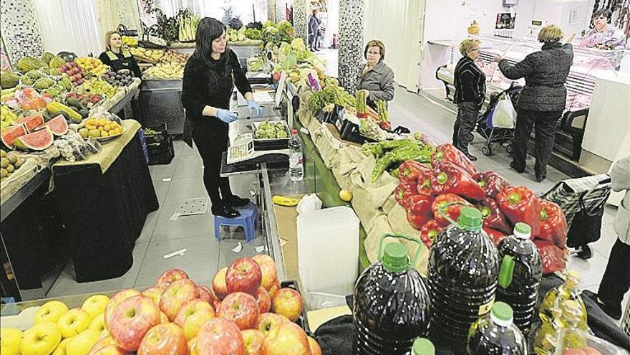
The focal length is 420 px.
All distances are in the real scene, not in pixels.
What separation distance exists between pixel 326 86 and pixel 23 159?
8.44 feet

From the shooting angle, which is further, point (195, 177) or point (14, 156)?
point (195, 177)

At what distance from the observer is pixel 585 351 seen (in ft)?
3.29

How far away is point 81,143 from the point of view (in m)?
3.38

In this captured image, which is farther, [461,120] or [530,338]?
[461,120]

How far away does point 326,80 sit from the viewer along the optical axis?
4500 millimetres

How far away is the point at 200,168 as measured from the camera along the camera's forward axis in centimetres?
599

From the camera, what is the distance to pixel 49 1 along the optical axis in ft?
19.9

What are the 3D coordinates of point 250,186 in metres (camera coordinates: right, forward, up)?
(-0.82, 5.31, -0.11)

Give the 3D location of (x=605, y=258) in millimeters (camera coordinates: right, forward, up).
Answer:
(2613, 3738, -728)

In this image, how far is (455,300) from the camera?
112 centimetres

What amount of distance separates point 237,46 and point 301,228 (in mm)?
7723

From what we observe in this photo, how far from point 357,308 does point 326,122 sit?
7.26ft

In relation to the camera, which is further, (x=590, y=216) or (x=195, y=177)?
(x=195, y=177)

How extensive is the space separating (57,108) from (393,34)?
387 inches

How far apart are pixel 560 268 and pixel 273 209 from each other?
73.5 inches

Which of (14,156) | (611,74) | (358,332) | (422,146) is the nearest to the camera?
(358,332)

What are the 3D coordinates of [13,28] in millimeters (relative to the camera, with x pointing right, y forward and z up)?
(-4082, 5617, 2014)

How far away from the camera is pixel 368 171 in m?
2.26

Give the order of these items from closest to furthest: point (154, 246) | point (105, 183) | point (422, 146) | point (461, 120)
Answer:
point (422, 146), point (105, 183), point (154, 246), point (461, 120)

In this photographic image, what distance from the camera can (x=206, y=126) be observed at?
374 cm

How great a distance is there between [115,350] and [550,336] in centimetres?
114

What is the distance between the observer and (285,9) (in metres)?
13.3
